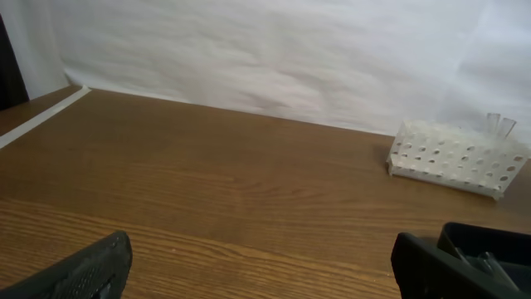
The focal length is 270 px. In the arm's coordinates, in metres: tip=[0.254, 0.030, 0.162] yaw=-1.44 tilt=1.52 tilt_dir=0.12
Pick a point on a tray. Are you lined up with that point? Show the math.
Tray: at (494, 245)
Spot straight below the gripper: below the picture
Offset right in the picture ≈ 0.293 m
Offset up in the picture ≈ 0.162 m
Picture right, in the arm's axes = (cos(yaw), sin(yaw)) = (cos(-1.44), sin(-1.44)) = (0.130, -0.991)
Picture up, in the arm's axes = (-sin(yaw), cos(yaw)) = (0.991, 0.130)
Move = offset right · picture right + offset up · picture up = 0.293 · (0.130, -0.991) + 0.162 · (0.991, 0.130) = (0.199, -0.269) m
New position = tip + move = (0.254, 0.030) + (0.199, -0.269) = (0.453, -0.239) m
Length of the move = √(0.199² + (-0.269)²) = 0.335 m
Lined up (within 0.02 m)? 0.335 ≥ 0.02, so no
